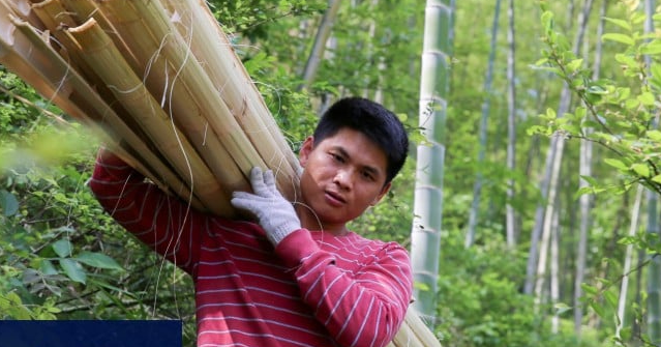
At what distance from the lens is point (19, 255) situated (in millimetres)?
2426

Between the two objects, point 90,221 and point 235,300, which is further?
point 90,221

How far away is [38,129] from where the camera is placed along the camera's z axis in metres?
2.91

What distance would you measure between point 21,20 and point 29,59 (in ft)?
0.24

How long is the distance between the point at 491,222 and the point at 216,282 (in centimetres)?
1556

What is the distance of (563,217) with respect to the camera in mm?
23959

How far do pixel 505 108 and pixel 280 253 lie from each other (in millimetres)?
17588

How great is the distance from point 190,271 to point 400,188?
183 inches

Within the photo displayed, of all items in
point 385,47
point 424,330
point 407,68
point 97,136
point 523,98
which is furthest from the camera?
point 523,98

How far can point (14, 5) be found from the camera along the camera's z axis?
5.93 ft

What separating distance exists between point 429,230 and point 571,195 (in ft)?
61.3

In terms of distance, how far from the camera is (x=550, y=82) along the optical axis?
18.7 metres

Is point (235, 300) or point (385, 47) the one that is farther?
point (385, 47)

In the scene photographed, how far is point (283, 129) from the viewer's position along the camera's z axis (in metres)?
3.34

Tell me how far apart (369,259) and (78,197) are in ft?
3.81

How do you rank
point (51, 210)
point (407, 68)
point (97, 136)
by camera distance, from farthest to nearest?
point (407, 68)
point (51, 210)
point (97, 136)

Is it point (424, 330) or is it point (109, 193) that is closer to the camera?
point (109, 193)

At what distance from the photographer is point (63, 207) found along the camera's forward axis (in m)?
3.15

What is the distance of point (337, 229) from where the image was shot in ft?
7.51

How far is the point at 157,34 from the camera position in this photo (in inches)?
72.2

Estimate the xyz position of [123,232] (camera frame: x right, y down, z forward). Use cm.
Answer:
(-61, 18, 331)

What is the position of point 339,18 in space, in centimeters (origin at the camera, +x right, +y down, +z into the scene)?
(7, -114, 825)

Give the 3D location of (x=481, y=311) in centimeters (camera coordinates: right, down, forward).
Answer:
(132, 121, 1011)
